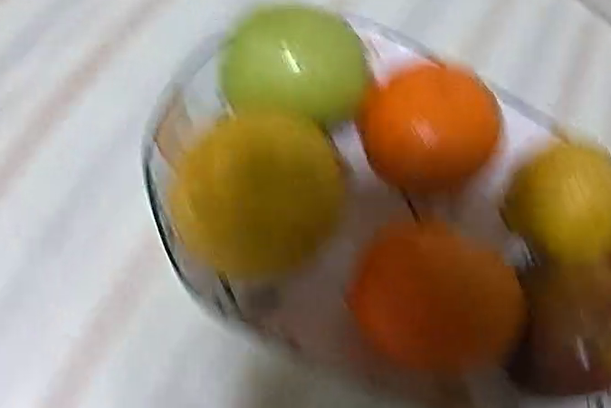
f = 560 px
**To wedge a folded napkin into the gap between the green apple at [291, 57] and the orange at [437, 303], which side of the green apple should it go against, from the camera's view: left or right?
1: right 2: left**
1

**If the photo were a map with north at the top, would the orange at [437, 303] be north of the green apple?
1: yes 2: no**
2

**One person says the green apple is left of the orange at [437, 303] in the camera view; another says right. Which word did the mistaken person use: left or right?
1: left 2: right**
2

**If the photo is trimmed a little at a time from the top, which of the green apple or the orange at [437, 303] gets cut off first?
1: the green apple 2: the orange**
1

